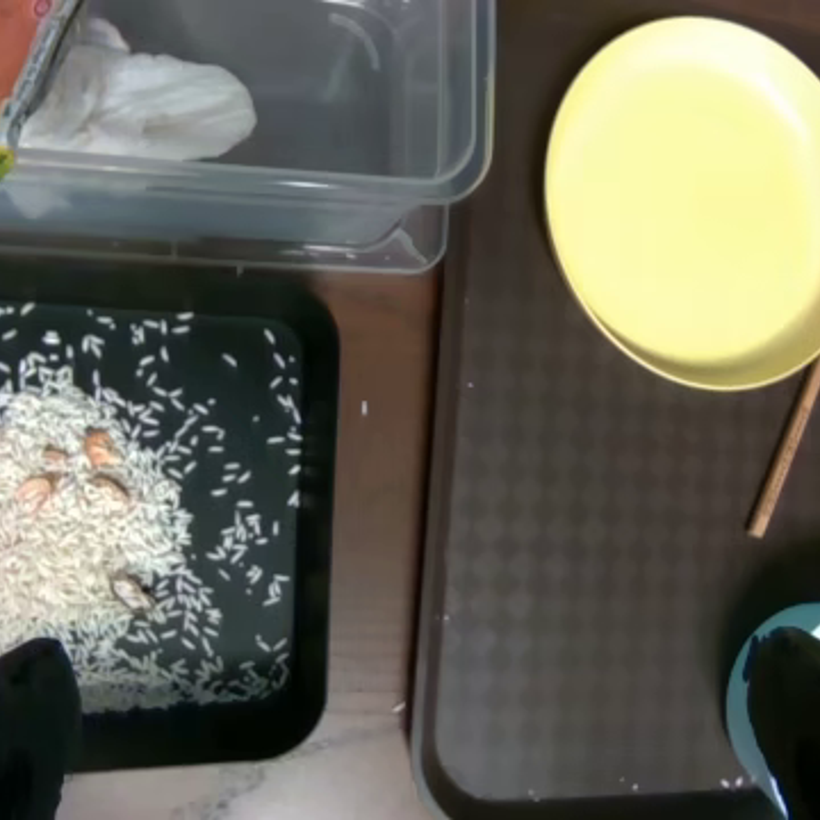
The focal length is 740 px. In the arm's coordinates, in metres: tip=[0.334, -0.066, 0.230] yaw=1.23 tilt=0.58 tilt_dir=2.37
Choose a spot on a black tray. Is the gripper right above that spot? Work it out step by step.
Black tray: pixel (600, 584)
Where the gripper would land: (260, 520)
Gap right in the image: about 0.164 m
Gap up in the image: about -0.033 m
Image right, in the arm's axes = (cos(yaw), sin(yaw)) = (cos(1.23), sin(1.23)) = (0.334, 0.942)
Image up, in the arm's axes = (-sin(yaw), cos(yaw)) = (-0.942, 0.334)
Move = gap right * image right + gap up * image up = 0.164 * (0.334, 0.942) + (-0.033) * (-0.942, 0.334) = (0.086, 0.143) m
Goal = tip + move = (0.334, -0.066) + (0.086, 0.143) = (0.420, 0.077) m
Distance to move = sqrt(0.086^2 + 0.143^2) = 0.167 m
Lined up (within 0.02 m)? 0.167 >= 0.02, so no
